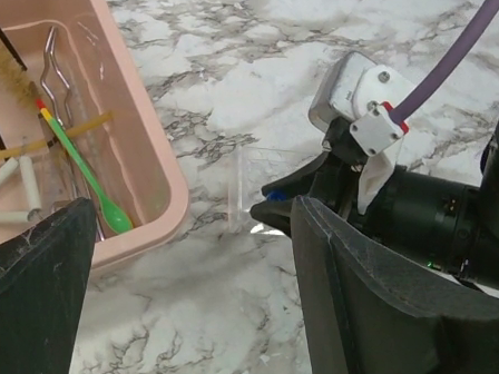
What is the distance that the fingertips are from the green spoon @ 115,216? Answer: 278 mm, roughly.
